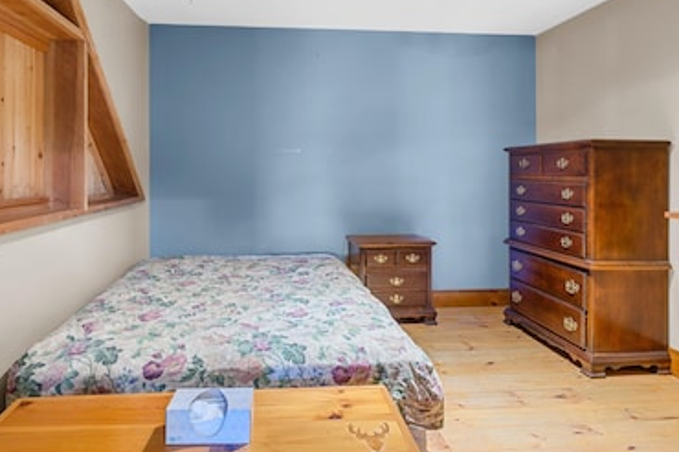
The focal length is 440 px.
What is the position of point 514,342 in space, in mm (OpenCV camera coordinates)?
(1124, 717, 3102)

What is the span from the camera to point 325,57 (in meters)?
3.41

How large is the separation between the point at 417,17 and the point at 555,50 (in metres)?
1.19

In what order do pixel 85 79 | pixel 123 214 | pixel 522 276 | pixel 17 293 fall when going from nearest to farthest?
1. pixel 17 293
2. pixel 85 79
3. pixel 123 214
4. pixel 522 276

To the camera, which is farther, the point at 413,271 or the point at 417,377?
the point at 413,271

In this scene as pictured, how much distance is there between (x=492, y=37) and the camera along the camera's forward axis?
3623mm

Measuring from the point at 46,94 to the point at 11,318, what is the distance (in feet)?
3.34

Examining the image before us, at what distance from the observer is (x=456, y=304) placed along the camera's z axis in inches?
150

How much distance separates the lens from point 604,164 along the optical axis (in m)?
2.57

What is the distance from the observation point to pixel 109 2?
2372mm

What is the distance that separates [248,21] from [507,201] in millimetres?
2555

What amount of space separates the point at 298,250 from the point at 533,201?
1759mm

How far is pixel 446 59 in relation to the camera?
3.57 m

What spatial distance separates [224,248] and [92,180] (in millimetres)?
1180

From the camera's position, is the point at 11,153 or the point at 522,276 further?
the point at 522,276

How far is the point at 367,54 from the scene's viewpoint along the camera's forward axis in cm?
346

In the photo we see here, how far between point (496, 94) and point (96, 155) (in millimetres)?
3086

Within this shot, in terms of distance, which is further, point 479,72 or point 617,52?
point 479,72

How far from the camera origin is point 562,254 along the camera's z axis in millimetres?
2863

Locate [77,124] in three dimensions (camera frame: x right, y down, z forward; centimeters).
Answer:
(-123, -49, 194)

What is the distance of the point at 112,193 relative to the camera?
9.61 ft

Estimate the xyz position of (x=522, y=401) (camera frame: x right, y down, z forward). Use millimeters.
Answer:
(874, 818, 2361)

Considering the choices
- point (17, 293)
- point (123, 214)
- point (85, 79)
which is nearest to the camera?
point (17, 293)
